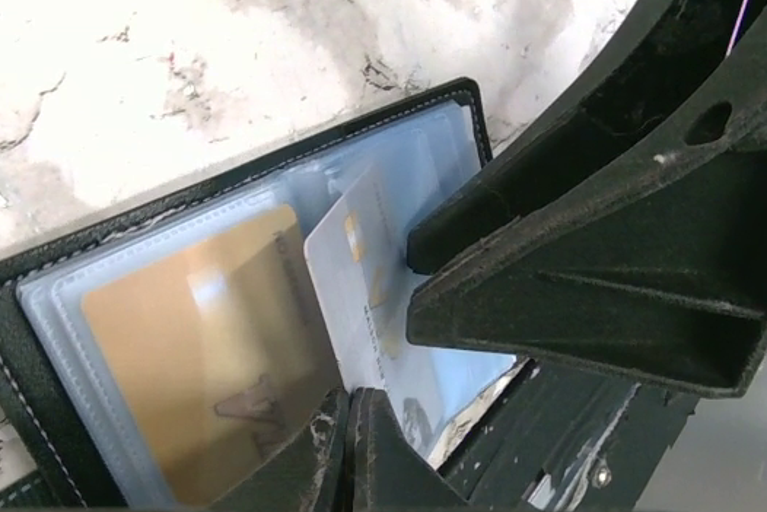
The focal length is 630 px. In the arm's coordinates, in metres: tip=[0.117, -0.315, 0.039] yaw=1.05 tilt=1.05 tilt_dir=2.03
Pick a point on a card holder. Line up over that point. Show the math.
Card holder: pixel (285, 177)
Where the gripper would land: (296, 389)
Offset right in the picture ≈ -0.004 m
Offset up in the picture ≈ 0.054 m
Picture right, in the arm's axes = (cos(yaw), sin(yaw)) = (cos(1.05), sin(1.05)) = (0.498, 0.867)
Picture up, in the arm's axes = (-sin(yaw), cos(yaw)) = (-0.867, 0.498)
Move = offset right · picture right + offset up · picture up = -0.004 · (0.498, 0.867) + 0.054 · (-0.867, 0.498) = (-0.049, 0.023) m
New position = tip + move = (0.117, -0.315) + (-0.049, 0.023) = (0.068, -0.292) m
Distance to move = √((-0.049)² + 0.023²) = 0.054 m
Already lined up (within 0.02 m)? 0.054 ≥ 0.02, so no
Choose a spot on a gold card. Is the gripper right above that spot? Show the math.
Gold card: pixel (207, 328)
Where the gripper would land: (296, 389)
Offset right in the picture ≈ -0.026 m
Offset up in the picture ≈ 0.017 m
Picture right, in the arm's axes = (cos(yaw), sin(yaw)) = (cos(1.05), sin(1.05)) = (0.498, 0.867)
Picture up, in the arm's axes = (-sin(yaw), cos(yaw)) = (-0.867, 0.498)
Move = offset right · picture right + offset up · picture up = -0.026 · (0.498, 0.867) + 0.017 · (-0.867, 0.498) = (-0.028, -0.014) m
New position = tip + move = (0.117, -0.315) + (-0.028, -0.014) = (0.089, -0.329) m
Distance to move = √((-0.028)² + (-0.014)²) = 0.031 m
Lined up (within 0.02 m)? 0.031 ≥ 0.02, so no
